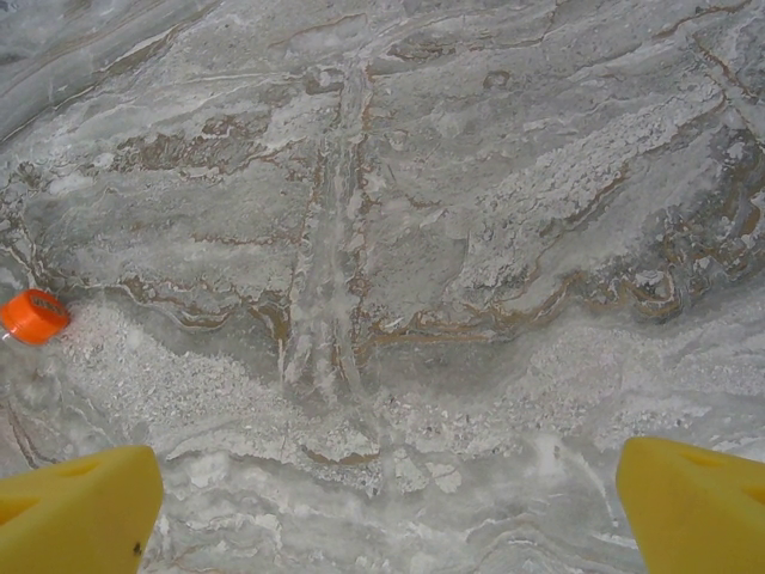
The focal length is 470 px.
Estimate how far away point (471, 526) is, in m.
0.203
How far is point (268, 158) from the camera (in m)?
0.284
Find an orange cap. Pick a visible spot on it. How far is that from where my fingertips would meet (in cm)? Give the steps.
Where the fingertips would meet: pixel (389, 464), depth ≈ 9.3 cm
Orange cap: pixel (35, 316), depth ≈ 26.6 cm
Ahead = object depth - fingertip depth = 26.6 - 9.3 = 17.3 cm
Right of the fingertips ≈ -20.2 cm
Down from the fingertips ≈ -1.9 cm
Total distance = √(ahead² + right² + down²) = √(17.3² + (-20.2)² + (-1.9)²) = 26.7 cm
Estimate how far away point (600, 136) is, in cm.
23.1
